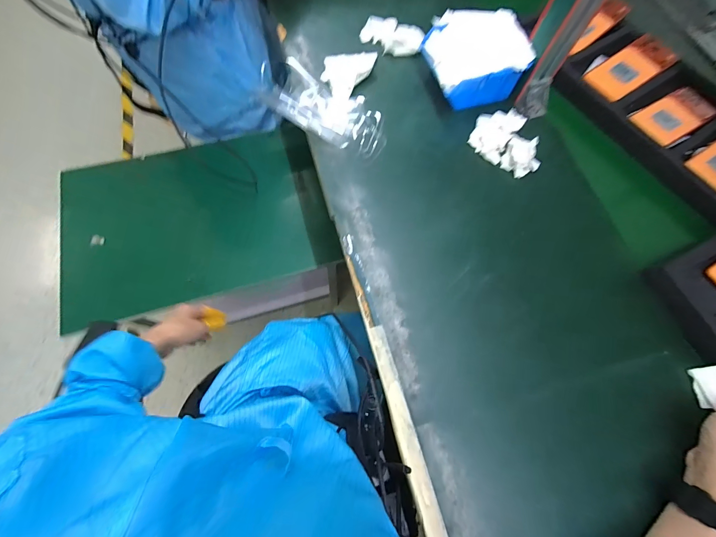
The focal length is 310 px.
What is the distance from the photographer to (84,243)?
25.40 inches

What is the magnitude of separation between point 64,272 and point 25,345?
0.89m

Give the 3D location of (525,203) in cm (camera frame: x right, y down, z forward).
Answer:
(24.4, -9.5, 45.1)

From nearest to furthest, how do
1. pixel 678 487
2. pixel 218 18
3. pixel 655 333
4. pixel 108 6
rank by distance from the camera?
pixel 678 487 < pixel 655 333 < pixel 108 6 < pixel 218 18

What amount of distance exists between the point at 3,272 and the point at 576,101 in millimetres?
1848

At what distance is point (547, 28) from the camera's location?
424 millimetres

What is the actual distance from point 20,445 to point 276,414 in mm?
206

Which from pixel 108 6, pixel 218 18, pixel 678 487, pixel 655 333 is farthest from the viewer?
pixel 218 18

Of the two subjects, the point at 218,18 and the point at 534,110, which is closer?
the point at 534,110

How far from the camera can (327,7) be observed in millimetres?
586

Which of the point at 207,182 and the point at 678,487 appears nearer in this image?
the point at 678,487

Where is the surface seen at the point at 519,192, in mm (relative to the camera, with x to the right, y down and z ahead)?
(240, -113, 458)

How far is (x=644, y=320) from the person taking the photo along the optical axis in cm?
38.7

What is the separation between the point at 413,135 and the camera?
0.49 meters

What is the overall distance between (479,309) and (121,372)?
441 mm

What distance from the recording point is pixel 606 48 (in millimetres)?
552

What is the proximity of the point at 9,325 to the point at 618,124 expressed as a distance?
1.87 meters

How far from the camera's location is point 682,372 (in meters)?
0.37

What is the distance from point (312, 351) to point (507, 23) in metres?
0.57

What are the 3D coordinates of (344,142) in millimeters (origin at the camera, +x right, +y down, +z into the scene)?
(-21, -195, 478)

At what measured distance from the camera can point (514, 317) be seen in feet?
1.33

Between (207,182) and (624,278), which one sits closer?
(624,278)

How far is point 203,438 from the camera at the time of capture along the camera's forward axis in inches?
8.99
